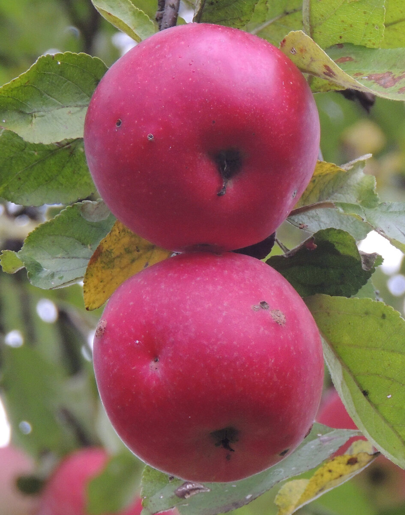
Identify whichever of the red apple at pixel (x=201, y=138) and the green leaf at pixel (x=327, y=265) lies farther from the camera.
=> the green leaf
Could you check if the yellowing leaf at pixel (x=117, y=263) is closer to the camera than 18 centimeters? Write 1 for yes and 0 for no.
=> 0
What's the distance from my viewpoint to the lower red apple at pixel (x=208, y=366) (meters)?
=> 0.279 meters
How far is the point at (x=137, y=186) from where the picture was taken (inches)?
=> 11.5 inches
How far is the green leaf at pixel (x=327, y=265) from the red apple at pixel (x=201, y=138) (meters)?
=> 0.077 meters
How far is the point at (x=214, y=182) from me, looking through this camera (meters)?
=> 0.292 meters
